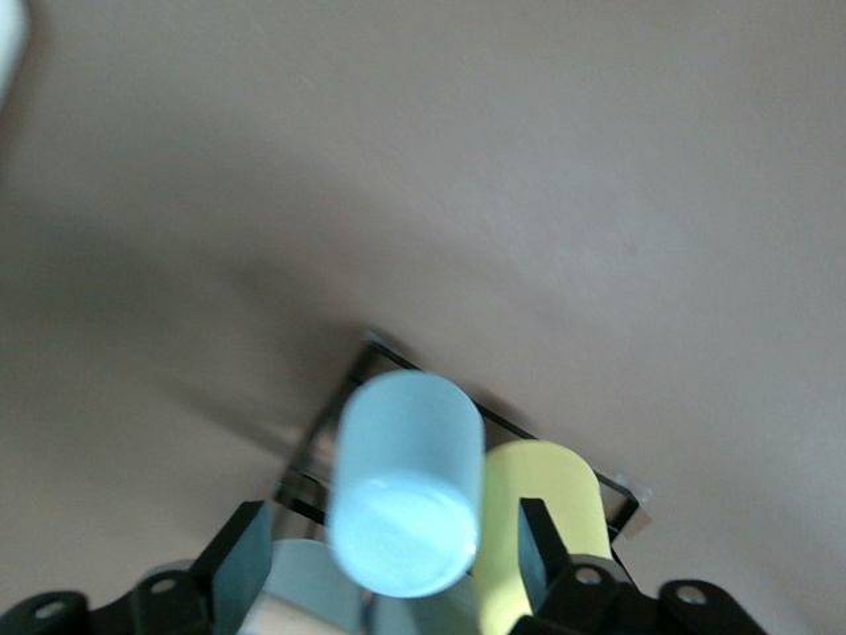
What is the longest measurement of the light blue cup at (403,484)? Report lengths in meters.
Looks like 0.100 meters.
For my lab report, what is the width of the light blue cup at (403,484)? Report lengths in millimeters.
Somewhere near 62 millimeters.
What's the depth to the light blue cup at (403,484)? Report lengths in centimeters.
19.3 centimeters or so.
